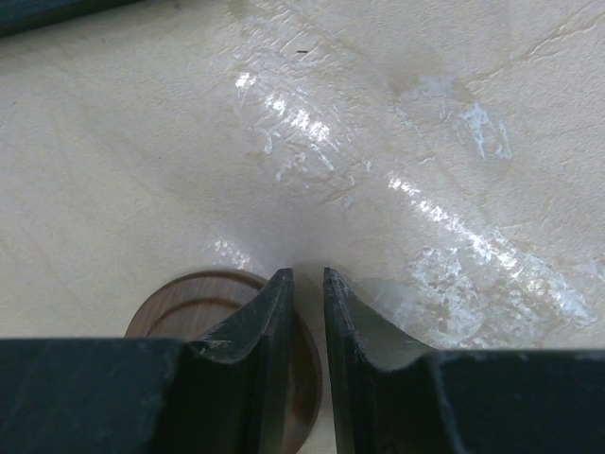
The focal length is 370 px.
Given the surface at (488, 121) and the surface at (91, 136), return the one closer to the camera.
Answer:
the surface at (488, 121)
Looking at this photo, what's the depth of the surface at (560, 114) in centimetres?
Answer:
approximately 13.6 centimetres
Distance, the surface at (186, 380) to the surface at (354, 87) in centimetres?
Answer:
approximately 13.7 centimetres
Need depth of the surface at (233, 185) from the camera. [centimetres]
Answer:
approximately 15.7 centimetres
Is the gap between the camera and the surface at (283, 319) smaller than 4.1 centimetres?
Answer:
no
